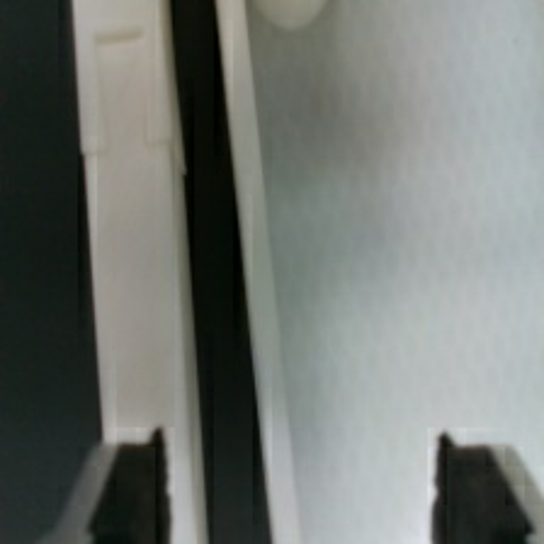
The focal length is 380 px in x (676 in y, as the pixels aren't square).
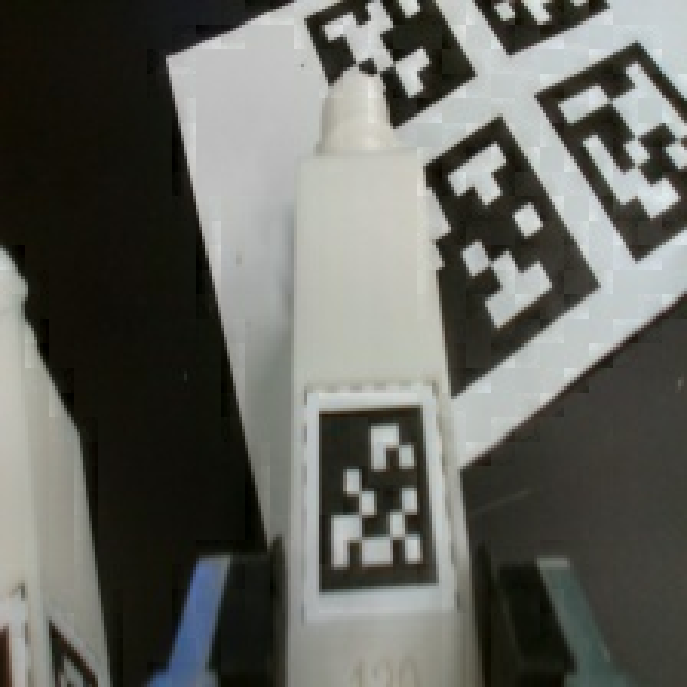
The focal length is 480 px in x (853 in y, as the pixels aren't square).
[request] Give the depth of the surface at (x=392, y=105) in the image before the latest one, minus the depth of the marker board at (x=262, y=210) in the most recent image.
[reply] -2.3 centimeters
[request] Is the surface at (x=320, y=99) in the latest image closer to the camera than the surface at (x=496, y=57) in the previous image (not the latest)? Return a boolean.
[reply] False
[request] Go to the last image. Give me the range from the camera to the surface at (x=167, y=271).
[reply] ~14.5 centimeters
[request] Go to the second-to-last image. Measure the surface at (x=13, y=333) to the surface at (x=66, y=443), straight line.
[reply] ~2.4 centimeters
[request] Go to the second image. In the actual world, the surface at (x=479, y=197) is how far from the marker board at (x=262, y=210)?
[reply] ~6.9 centimeters
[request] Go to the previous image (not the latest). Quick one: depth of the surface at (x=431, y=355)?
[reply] ~13.0 centimeters
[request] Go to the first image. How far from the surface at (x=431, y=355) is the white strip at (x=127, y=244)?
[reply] ~9.8 centimeters
